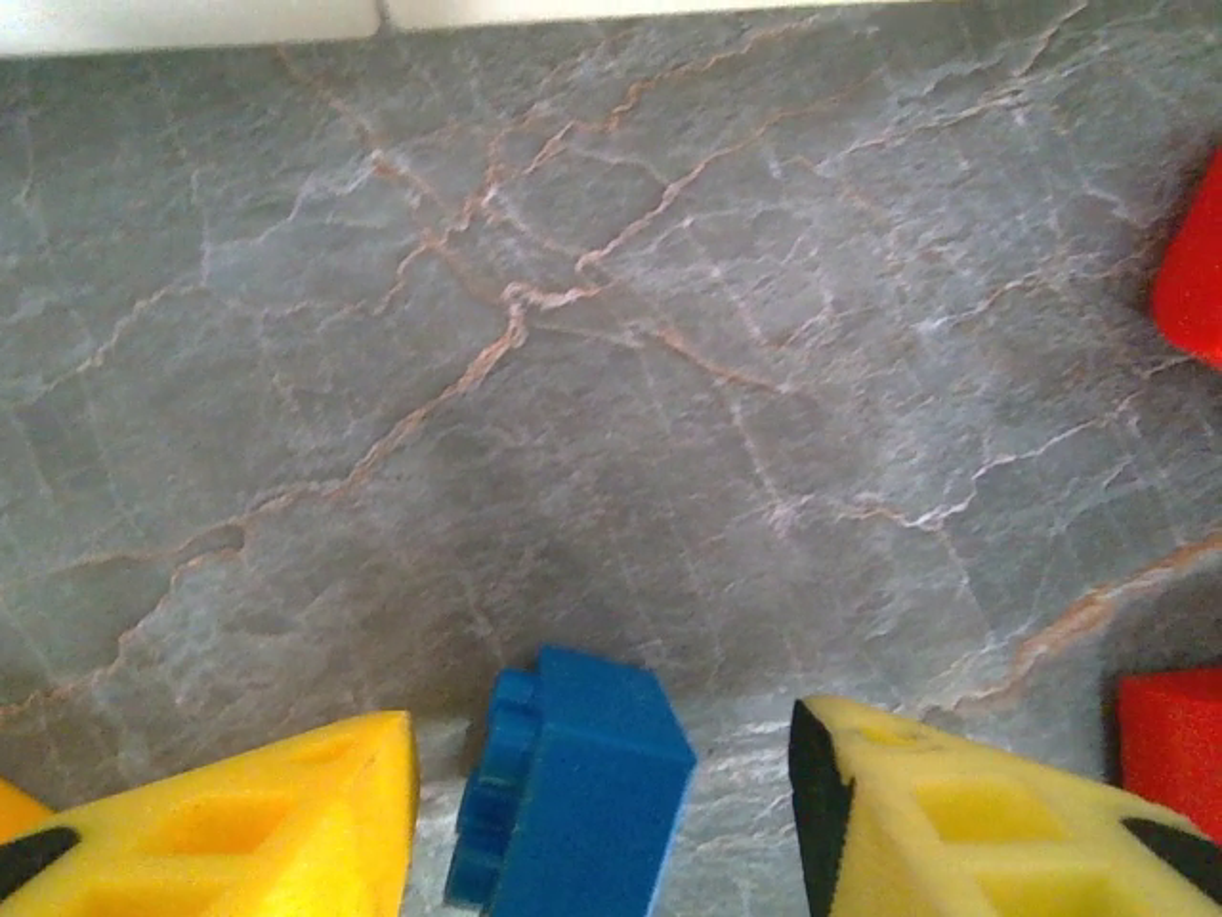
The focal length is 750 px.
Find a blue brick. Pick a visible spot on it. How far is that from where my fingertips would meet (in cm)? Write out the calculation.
Where the fingertips would meet: pixel (611, 738), depth ~ 9.4 cm
Blue brick: pixel (569, 786), depth ~ 8.7 cm
Ahead = object depth - fingertip depth = 8.7 - 9.4 = -0.7 cm
Right of the fingertips ~ -0.5 cm
Down from the fingertips ~ 0.3 cm
Total distance = sqrt(ahead**2 + right**2 + down**2) = sqrt((-0.7)**2 + (-0.5)**2 + 0.3**2) = 0.9 cm
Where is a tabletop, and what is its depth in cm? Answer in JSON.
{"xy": [629, 344], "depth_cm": 11.7}
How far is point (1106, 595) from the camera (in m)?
0.128
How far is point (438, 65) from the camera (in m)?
0.112
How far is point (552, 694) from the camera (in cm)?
9.8
